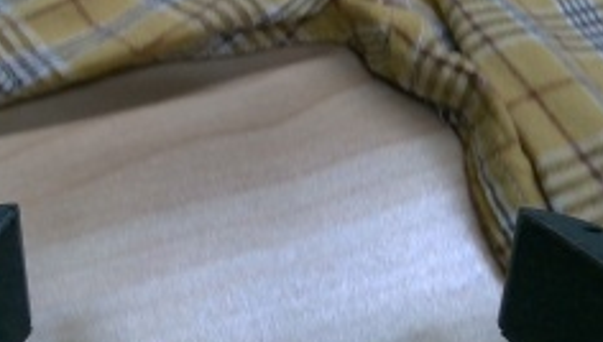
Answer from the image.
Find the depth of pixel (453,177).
13.7 cm.
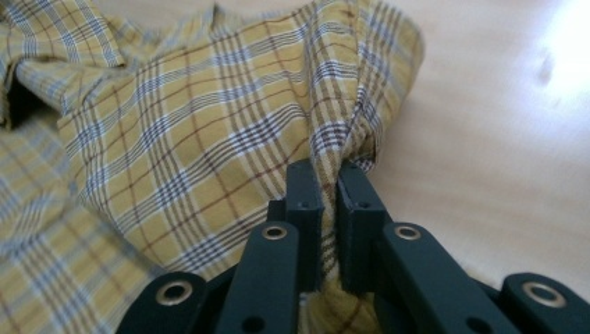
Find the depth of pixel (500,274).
13.3 cm.
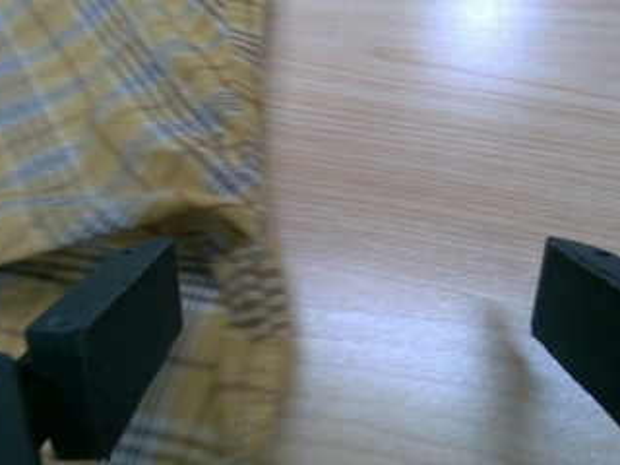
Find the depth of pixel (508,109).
14.0 cm.
